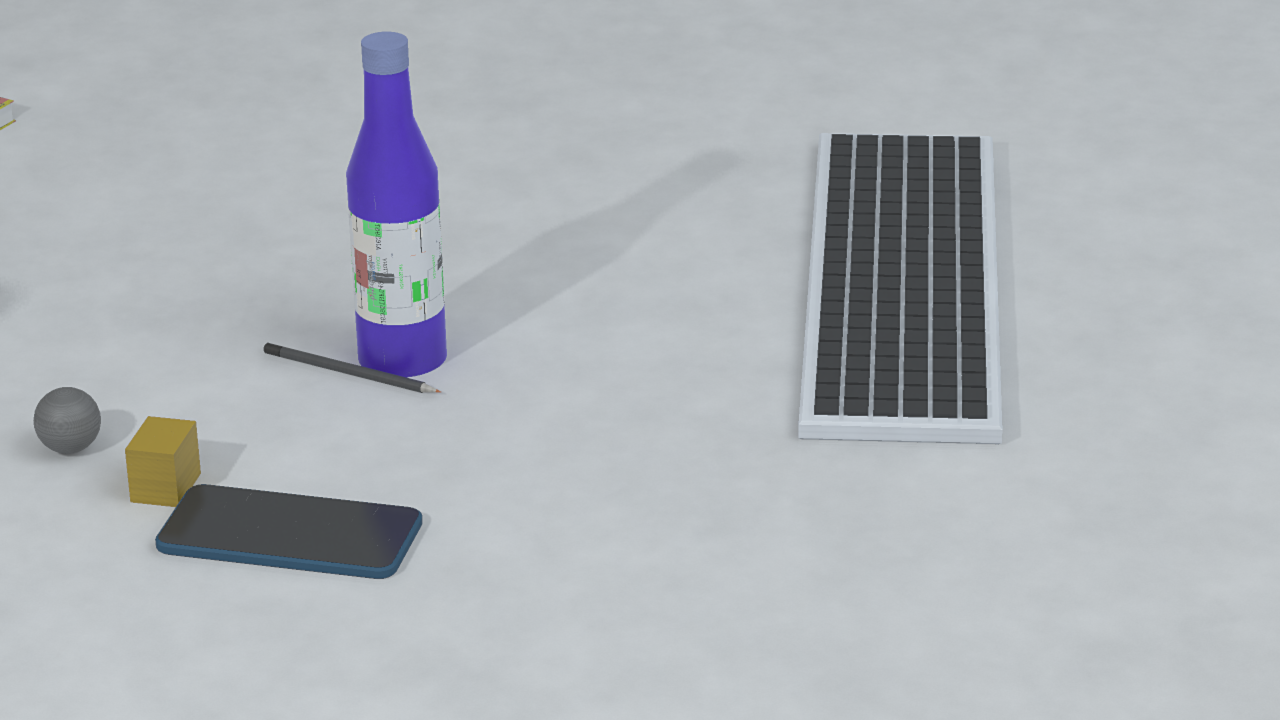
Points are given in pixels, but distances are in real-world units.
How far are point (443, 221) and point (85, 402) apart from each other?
1.269 feet

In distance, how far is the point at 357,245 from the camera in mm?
2199

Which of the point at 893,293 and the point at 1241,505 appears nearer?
the point at 1241,505

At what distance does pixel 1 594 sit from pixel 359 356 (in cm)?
33.9

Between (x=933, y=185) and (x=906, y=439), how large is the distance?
34.1 cm

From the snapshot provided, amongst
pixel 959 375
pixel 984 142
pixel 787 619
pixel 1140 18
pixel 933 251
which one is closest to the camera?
pixel 787 619

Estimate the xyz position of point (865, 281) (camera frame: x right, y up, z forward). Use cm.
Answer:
(15.5, 5.4, 230.7)

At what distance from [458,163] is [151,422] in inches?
18.94

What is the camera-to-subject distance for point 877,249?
7.728 ft

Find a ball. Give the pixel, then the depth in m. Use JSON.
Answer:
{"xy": [67, 420], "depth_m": 2.128}

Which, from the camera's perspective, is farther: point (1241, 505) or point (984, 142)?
point (984, 142)

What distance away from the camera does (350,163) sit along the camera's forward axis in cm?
218.5

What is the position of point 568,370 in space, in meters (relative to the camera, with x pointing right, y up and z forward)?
(-0.048, -0.007, 2.240)

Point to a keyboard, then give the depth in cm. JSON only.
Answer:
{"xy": [903, 292], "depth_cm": 229.9}

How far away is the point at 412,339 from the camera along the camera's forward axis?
2222 mm

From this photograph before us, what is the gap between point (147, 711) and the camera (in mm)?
1903

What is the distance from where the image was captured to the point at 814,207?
2.418m

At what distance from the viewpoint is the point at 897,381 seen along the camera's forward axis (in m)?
2.185

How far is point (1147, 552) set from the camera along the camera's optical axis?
2032mm
